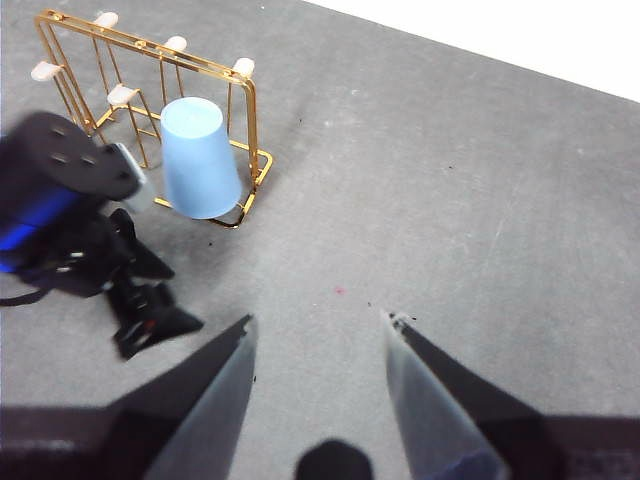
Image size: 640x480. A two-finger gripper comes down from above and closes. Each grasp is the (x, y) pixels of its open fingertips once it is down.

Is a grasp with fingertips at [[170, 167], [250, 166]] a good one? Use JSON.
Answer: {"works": false, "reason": "slips"}

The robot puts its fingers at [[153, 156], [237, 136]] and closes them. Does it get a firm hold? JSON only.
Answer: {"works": true}

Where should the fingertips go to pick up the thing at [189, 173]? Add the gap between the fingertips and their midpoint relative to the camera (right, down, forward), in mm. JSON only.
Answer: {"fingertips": [[150, 151], [240, 143]], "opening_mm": 83, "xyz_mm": [-127, -88, 438]}

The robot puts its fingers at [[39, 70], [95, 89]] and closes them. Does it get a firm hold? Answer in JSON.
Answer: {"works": false, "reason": "blocked"}

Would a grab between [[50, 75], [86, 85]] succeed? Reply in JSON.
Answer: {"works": false, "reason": "blocked"}

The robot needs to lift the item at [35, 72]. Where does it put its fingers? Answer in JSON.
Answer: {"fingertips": [[38, 88], [75, 98]]}

